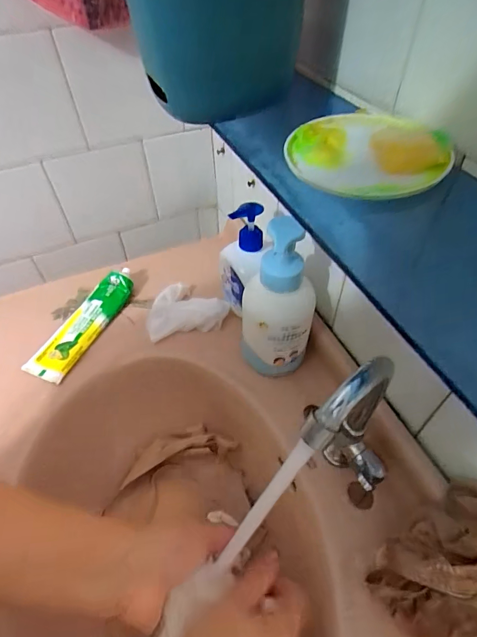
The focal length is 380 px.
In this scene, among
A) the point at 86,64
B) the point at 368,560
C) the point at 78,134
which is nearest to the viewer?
the point at 368,560

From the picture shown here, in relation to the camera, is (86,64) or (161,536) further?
(86,64)

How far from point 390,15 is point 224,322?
0.374 metres

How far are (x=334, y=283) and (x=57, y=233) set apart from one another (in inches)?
18.56

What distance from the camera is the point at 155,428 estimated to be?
0.489 metres

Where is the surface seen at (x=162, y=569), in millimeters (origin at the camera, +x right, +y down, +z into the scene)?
(-59, 194, 294)

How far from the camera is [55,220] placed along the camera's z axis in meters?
0.623

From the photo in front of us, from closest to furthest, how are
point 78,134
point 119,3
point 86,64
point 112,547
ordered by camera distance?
1. point 112,547
2. point 119,3
3. point 86,64
4. point 78,134

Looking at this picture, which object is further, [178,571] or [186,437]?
[186,437]

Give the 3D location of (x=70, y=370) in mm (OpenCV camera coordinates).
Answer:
(-210, 65, 476)

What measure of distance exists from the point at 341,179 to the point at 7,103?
472 mm

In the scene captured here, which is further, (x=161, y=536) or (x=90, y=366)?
(x=90, y=366)

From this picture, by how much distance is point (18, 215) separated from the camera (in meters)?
0.588

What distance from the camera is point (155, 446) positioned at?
487 millimetres

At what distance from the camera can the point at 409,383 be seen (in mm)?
361

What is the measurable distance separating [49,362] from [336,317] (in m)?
0.362

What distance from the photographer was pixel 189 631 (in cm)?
29.8

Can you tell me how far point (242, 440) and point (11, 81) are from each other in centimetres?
53.1

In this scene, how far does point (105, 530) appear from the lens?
0.289m

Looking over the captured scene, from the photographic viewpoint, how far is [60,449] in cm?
45.7

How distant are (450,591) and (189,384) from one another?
0.329m

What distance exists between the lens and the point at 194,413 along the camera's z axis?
0.496 meters

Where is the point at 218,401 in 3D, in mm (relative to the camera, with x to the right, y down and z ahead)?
(-26, 109, 496)
